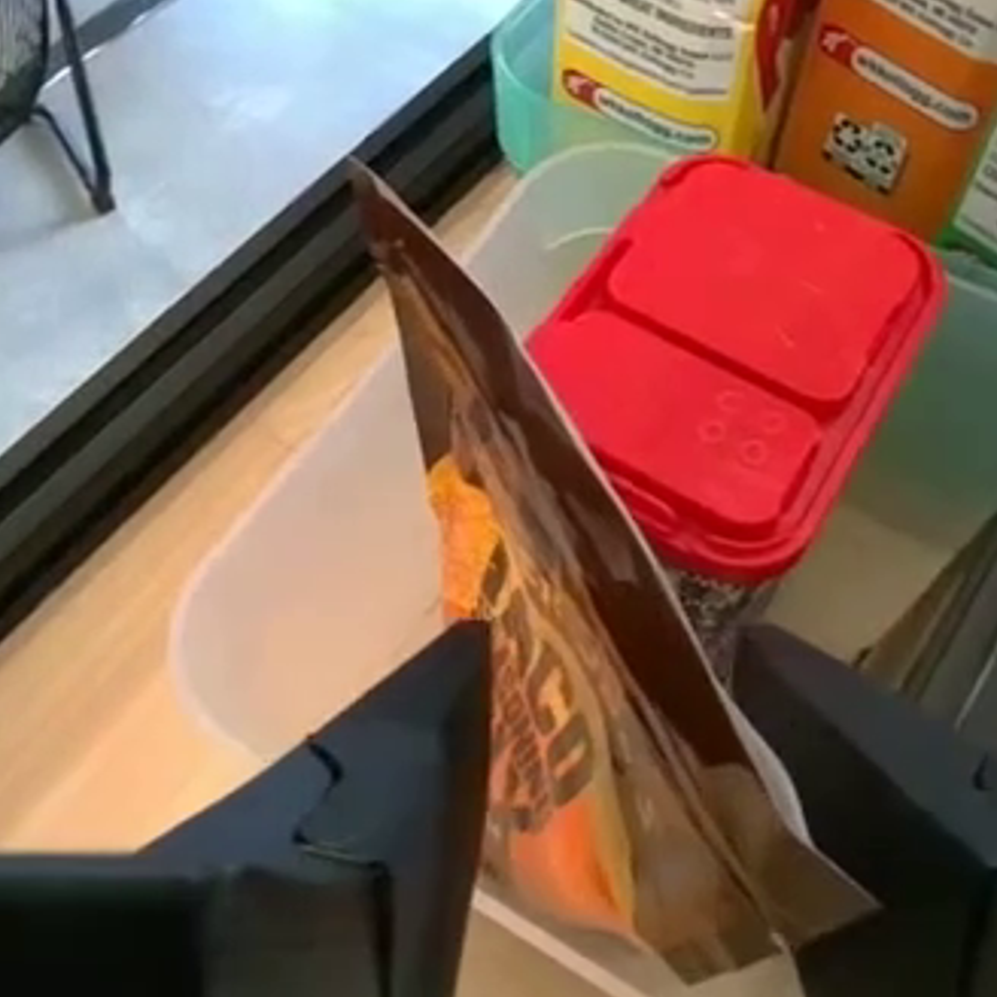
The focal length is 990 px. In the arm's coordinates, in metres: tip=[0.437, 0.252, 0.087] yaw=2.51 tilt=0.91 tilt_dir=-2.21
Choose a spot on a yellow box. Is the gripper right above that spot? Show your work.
Yellow box: at (682, 10)
Going straight down, the gripper lands at: (610, 664)
Offset right in the image ≈ 0.018 m
Offset up in the image ≈ 0.119 m
Image right, in the arm's axes = (cos(yaw), sin(yaw)) = (cos(2.51), sin(2.51)) = (-0.807, 0.590)
Image up, in the arm's axes = (-sin(yaw), cos(yaw)) = (-0.590, -0.807)
Move = offset right × image right + offset up × image up = 0.018 × (-0.807, 0.590) + 0.119 × (-0.590, -0.807) = (-0.085, -0.085) m
Target = tip + move = (0.437, 0.252) + (-0.085, -0.085) = (0.352, 0.167) m
Distance to move = √((-0.085)² + (-0.085)²) = 0.120 m
Lined up (within 0.02 m)? 0.120 ≥ 0.02, so no
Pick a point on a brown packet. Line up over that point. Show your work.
Brown packet: at (642, 843)
Going straight down, the gripper lands at: (610, 664)
Offset right in the image ≈ 0.001 m
Offset up in the image ≈ -0.022 m
Image right, in the arm's axes = (cos(yaw), sin(yaw)) = (cos(2.51), sin(2.51)) = (-0.807, 0.590)
Image up, in the arm's axes = (-sin(yaw), cos(yaw)) = (-0.590, -0.807)
Move = offset right × image right + offset up × image up = 0.001 × (-0.807, 0.590) + (-0.022) × (-0.590, -0.807) = (0.012, 0.018) m
Target = tip + move = (0.437, 0.252) + (0.012, 0.018) = (0.449, 0.270) m
Distance to move = √(0.012² + 0.018²) = 0.022 m
Lined up already (within 0.02 m)? 0.022 ≥ 0.02, so no
